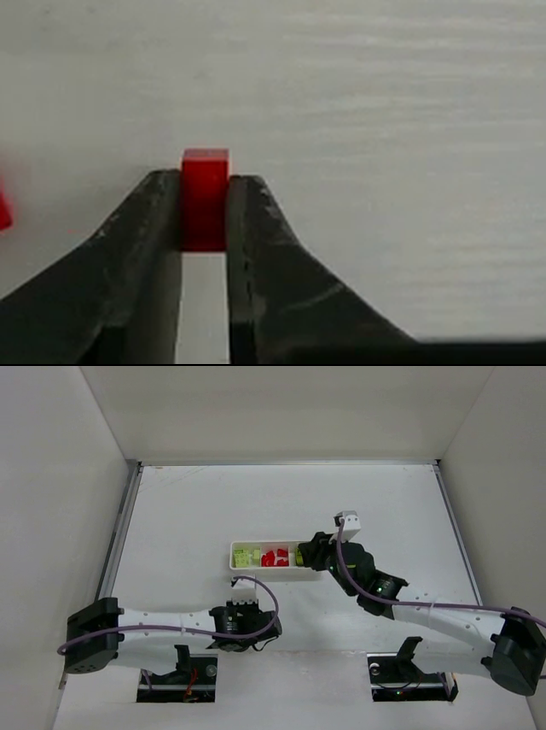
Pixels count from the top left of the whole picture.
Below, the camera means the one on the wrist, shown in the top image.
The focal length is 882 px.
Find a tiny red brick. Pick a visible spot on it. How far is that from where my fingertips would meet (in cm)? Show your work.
Where the fingertips would meet: at (217, 194), depth ≈ 14.9 cm
Tiny red brick: at (205, 167), depth ≈ 15.4 cm
Forward = object depth - fingertip depth = 15.4 - 14.9 = 0.5 cm
Right of the fingertips ≈ -0.2 cm
Down from the fingertips ≈ -0.4 cm
Straight-line distance = √(forward² + right² + down²) = √(0.5² + (-0.2)² + (-0.4)²) = 0.7 cm
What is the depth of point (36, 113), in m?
0.176
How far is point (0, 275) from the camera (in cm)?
17.9
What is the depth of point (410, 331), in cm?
18.8
